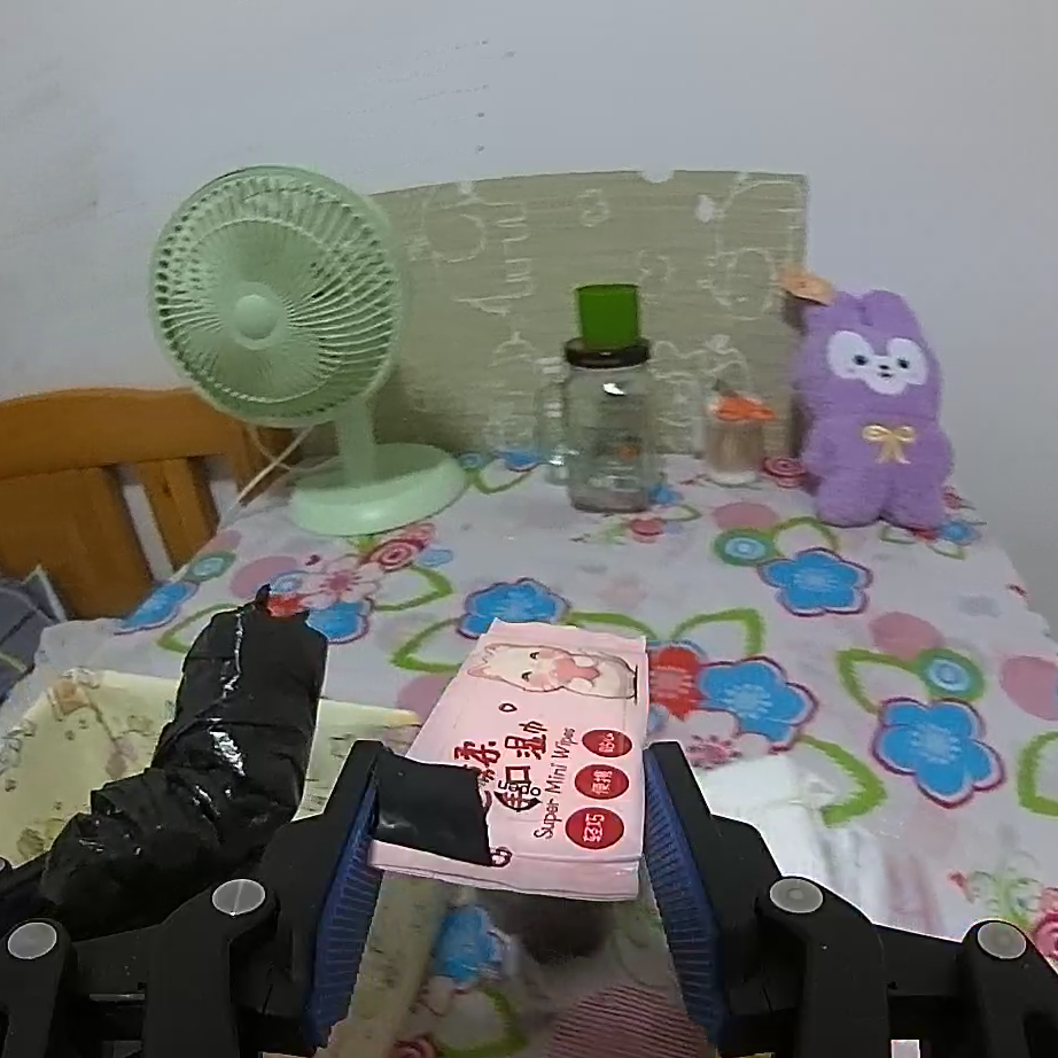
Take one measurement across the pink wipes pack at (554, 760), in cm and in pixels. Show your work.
Physical span ≈ 3.8 cm
Edges: (412, 746), (642, 769)
Span in pixels = √((642 - 412)² + (769 - 746)²) = 231 px
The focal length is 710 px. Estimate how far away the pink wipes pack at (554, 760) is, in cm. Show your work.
Depth = focal length · physical span / span in pixels = 710 · 3.8 / 231 = 11.7 cm
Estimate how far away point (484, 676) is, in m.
0.138
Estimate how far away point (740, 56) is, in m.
0.476
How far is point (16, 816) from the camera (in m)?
0.251
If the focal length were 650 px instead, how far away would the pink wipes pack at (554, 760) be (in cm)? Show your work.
Depth = focal length · physical span / span in pixels = 650 · 3.8 / 231 = 10.7 cm
